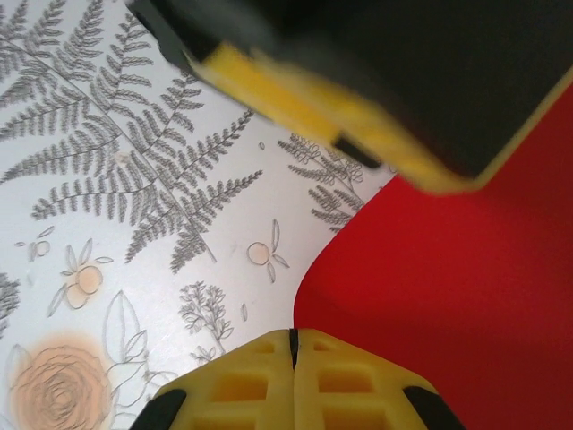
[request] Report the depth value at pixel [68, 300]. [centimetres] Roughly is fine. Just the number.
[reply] 13
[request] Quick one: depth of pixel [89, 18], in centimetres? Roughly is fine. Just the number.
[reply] 15
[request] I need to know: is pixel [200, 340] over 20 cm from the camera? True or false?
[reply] False
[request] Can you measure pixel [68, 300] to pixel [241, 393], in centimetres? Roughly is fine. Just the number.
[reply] 10
